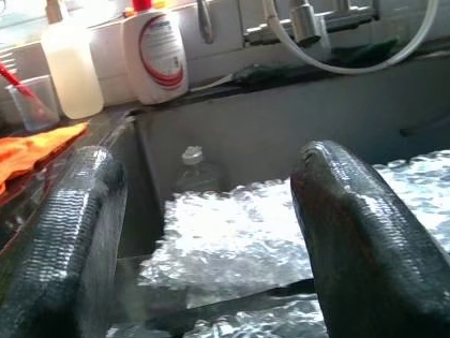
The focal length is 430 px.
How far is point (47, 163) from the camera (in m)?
0.479
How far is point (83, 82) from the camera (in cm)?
67.0
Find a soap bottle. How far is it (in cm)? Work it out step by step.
Location: (156, 50)
Endpoints: (125, 41), (179, 30)
Span in the image = √((179 − 125)² + (41 − 30)²) = 55 px
Physical span ≈ 8.5 cm
Depth = focal length × physical span / span in the image = 430 × 8.5 / 55 = 66.5 cm
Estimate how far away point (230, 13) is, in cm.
65.2
